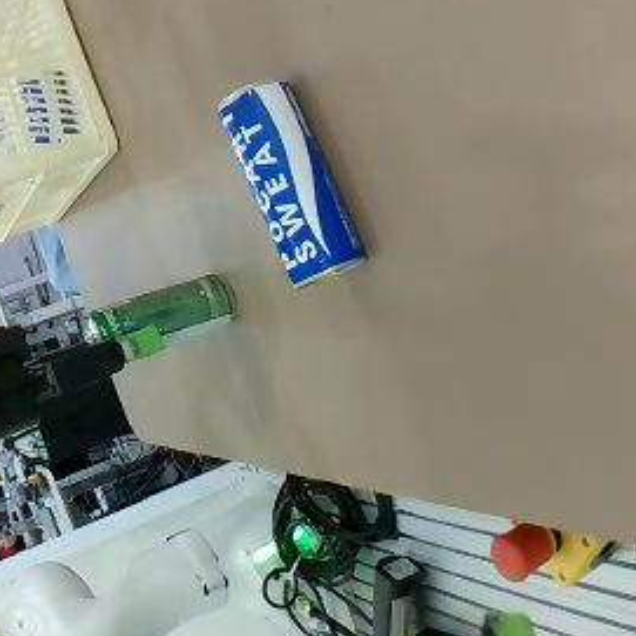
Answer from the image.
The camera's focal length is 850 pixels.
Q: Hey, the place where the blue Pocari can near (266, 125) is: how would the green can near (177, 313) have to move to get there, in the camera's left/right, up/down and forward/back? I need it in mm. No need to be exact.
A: right by 61 millimeters, up by 100 millimeters, back by 216 millimeters
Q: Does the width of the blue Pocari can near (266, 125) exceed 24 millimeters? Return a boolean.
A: true
